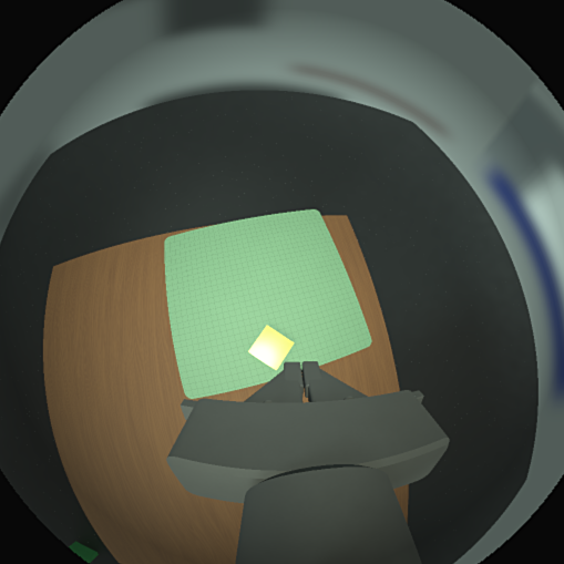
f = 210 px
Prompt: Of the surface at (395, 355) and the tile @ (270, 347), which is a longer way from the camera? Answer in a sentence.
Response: Checking the surface at (395, 355) against the tile @ (270, 347), the farther from the camera turns out to be the surface at (395, 355).

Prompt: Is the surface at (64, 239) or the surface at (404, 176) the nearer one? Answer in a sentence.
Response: From the camera's viewpoint, the closer of the surface at (64, 239) and the surface at (404, 176) is the surface at (64, 239).

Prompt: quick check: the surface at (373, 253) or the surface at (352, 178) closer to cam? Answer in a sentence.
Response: In this photo, of the surface at (373, 253) and the surface at (352, 178), the one closer to the camera is the surface at (373, 253).

